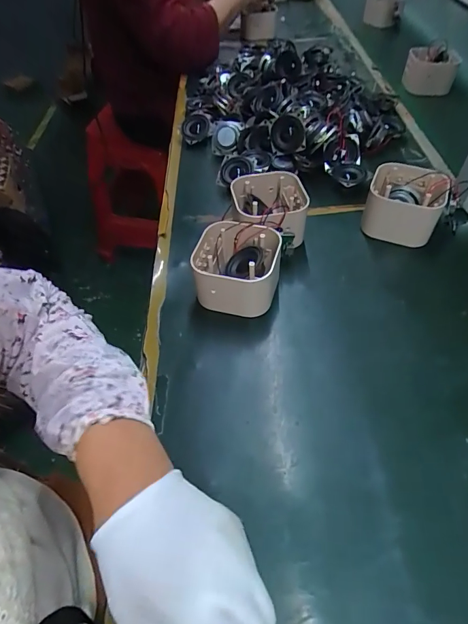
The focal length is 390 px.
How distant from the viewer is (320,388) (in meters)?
0.374

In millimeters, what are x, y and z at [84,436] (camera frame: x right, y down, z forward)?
(-105, 88, 279)

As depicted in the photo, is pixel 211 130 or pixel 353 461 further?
pixel 211 130

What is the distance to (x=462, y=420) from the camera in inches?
13.91

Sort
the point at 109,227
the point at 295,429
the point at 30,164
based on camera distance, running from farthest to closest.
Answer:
the point at 30,164 > the point at 109,227 > the point at 295,429

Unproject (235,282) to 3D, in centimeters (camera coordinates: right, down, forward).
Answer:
(0.2, -3.0, 39.6)

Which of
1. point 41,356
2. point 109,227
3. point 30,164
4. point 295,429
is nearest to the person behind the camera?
point 41,356

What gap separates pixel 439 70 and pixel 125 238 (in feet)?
3.392

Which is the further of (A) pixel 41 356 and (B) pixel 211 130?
(B) pixel 211 130

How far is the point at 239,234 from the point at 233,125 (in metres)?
0.273

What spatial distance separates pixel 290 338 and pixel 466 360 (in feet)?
0.575

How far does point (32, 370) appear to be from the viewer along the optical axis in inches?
12.52

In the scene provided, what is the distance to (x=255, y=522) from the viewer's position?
0.308 m

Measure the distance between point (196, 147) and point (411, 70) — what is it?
469mm

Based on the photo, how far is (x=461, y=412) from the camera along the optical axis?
0.358m

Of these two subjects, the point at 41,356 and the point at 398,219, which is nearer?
the point at 41,356

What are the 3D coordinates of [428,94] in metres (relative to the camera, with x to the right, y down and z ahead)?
(0.398, -0.446, 0.809)

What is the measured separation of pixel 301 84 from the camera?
2.400 feet

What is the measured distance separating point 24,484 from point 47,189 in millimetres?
1543

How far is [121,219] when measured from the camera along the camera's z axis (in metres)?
1.422

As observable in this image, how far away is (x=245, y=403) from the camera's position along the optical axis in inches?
14.64

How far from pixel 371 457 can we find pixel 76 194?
1624 millimetres

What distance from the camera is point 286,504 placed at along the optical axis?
1.038 feet
